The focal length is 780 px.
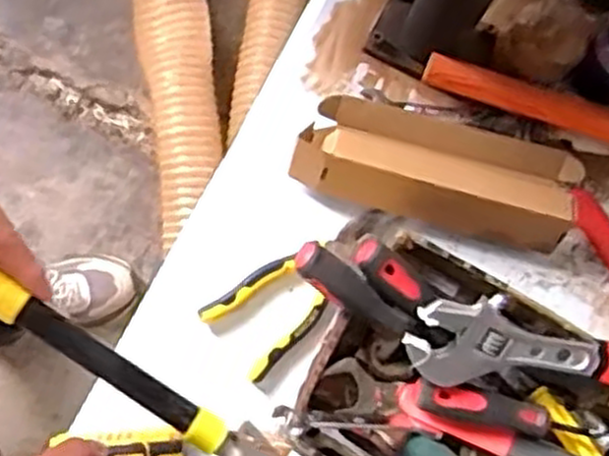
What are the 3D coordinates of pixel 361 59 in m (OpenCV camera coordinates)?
(0.055, -0.167, 0.769)

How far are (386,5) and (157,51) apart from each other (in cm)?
62.7

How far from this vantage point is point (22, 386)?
1246 millimetres

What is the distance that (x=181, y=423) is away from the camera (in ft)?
1.484

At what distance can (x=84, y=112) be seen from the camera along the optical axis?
1329 mm

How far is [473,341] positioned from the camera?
63.4cm

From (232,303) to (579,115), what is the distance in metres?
0.353

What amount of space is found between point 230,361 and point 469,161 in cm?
28.5

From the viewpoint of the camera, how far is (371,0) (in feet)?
2.578

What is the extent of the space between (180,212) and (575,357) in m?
0.709

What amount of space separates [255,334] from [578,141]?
1.152 ft

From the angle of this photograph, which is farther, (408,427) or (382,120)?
(382,120)

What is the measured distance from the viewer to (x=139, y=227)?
128.1 cm

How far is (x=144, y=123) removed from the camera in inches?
52.70

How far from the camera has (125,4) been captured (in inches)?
55.77

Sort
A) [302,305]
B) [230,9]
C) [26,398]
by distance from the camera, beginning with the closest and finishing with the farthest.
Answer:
[302,305], [26,398], [230,9]

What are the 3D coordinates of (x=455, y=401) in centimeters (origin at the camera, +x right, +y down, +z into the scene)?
(12.1, 14.0, 65.0)

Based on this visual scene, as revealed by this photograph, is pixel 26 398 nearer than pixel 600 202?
No

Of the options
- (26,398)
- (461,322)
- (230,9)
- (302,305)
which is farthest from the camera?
(230,9)

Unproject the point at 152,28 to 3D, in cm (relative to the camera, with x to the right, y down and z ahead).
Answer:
(-26.1, -34.3, 129.7)

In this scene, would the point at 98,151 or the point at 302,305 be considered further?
the point at 98,151

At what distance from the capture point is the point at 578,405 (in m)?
0.689

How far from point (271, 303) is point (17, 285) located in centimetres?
31.8
